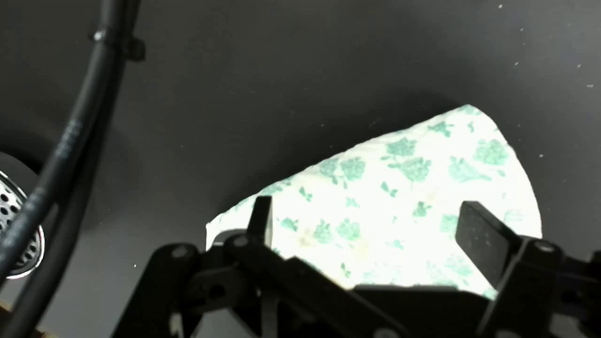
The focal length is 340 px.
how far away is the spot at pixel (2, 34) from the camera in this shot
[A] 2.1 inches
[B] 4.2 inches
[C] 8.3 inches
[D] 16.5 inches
[C] 8.3 inches

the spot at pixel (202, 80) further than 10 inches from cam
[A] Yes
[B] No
[B] No

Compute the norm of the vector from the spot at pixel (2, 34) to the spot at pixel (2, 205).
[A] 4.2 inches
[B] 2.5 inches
[A] 4.2 inches

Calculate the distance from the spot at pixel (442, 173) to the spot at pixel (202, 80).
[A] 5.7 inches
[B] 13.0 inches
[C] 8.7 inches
[A] 5.7 inches

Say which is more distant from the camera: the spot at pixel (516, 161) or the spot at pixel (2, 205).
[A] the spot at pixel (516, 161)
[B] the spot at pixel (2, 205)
[B] the spot at pixel (2, 205)

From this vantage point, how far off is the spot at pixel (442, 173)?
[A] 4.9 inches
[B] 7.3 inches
[B] 7.3 inches

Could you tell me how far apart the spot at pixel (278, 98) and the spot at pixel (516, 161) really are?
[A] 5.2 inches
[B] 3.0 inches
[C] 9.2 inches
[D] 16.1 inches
[A] 5.2 inches

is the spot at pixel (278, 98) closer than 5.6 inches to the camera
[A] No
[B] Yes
[A] No

